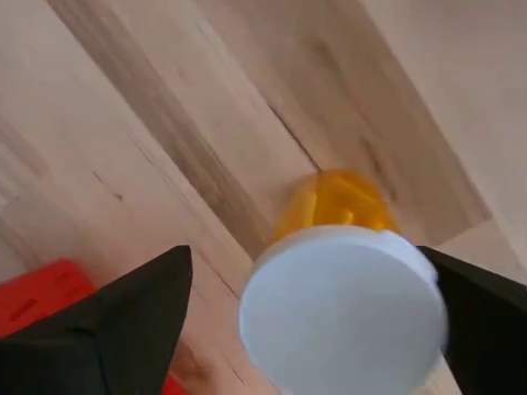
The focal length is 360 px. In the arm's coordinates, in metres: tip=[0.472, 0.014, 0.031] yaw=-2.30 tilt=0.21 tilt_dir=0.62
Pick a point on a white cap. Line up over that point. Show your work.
White cap: at (344, 319)
Where the gripper would land: (307, 259)
Offset right in the picture ≈ 0.012 m
Offset up in the picture ≈ 0.003 m
Picture right, in the arm's axes = (cos(yaw), sin(yaw)) = (cos(-2.30), sin(-2.30)) = (-0.666, -0.746)
Picture up, in the arm's axes = (-sin(yaw), cos(yaw)) = (0.746, -0.666)
Move = offset right × picture right + offset up × picture up = 0.012 × (-0.666, -0.746) + 0.003 × (0.746, -0.666) = (-0.006, -0.011) m
New position = tip + move = (0.472, 0.014) + (-0.006, -0.011) = (0.466, 0.003) m
Length of the move = √((-0.006)² + (-0.011)²) = 0.013 m
Lined up to begin with (within 0.02 m)? 0.013 < 0.02, so yes
